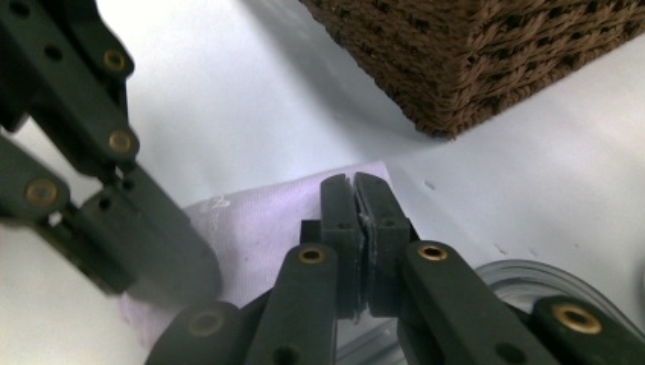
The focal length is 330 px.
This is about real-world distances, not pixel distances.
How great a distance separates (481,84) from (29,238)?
0.657ft

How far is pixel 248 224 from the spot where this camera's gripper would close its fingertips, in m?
0.037

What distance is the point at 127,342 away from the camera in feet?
0.383

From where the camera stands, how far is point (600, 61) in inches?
6.15

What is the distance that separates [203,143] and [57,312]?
0.291 ft

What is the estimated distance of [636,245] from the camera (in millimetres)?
114

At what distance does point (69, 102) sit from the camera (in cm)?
7.6

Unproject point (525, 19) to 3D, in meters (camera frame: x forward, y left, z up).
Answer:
(0.107, -0.067, 0.053)

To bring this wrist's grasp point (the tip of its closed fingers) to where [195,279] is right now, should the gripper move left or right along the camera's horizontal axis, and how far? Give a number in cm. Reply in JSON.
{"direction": "left", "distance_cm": 4.2}

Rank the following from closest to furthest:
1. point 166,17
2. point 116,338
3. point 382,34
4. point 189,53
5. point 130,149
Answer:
point 130,149 → point 116,338 → point 382,34 → point 189,53 → point 166,17

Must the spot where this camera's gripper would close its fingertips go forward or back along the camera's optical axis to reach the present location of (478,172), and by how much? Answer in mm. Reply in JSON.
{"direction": "forward", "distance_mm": 23}

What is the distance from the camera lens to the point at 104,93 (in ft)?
0.269

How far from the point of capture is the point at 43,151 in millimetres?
170

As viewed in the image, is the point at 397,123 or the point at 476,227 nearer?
the point at 476,227

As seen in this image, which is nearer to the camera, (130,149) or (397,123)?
(130,149)

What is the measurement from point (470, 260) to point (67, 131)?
13.0 centimetres

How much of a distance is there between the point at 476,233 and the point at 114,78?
0.127m

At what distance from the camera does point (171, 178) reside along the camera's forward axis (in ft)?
0.498

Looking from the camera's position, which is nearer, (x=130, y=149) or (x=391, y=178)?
(x=130, y=149)

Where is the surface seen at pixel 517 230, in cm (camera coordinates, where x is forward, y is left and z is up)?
(12.1, -7.2, -1.8)

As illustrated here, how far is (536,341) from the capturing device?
0.046 metres

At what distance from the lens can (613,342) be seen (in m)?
0.047

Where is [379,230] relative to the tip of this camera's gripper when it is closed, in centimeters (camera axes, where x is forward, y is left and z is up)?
(-4.2, -0.3, -0.4)

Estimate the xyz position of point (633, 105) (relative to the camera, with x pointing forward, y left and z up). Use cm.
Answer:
(14.2, -13.5, 3.3)

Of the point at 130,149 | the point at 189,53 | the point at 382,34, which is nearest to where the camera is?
the point at 130,149

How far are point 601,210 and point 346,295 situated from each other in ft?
0.367

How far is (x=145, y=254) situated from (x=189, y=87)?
0.129 meters
